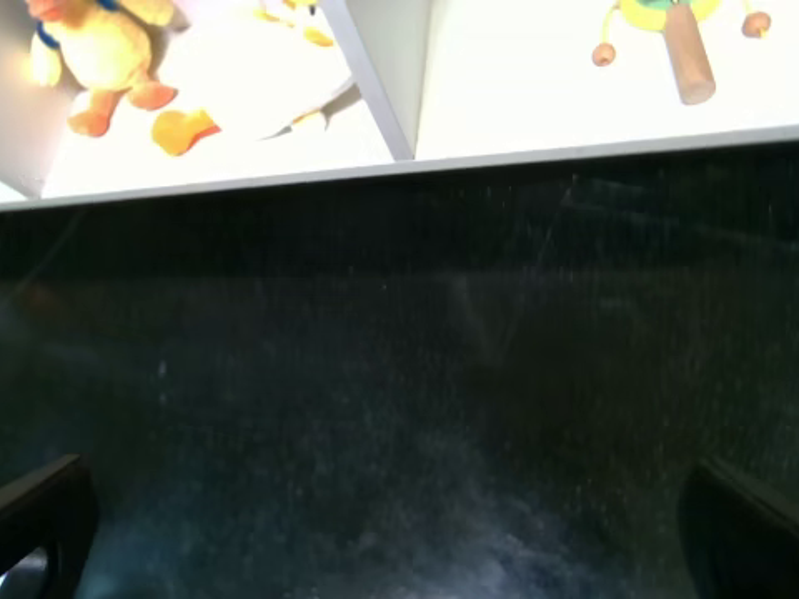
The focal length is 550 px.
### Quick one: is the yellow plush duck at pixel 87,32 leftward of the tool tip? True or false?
true

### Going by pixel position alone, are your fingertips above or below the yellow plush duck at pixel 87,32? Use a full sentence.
The fingertips appear below the yellow plush duck at pixel 87,32 in the image.

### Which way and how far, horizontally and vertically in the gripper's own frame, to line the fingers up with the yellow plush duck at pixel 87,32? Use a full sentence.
It's 20.3 centimetres left and 6.2 centimetres up in the gripper's frame.

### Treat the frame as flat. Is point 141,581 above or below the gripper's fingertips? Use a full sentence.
Point 141,581 appears below the gripper's fingertips in the frame.

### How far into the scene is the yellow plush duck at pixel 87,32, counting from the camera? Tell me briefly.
I'd say 39.4 centimetres.

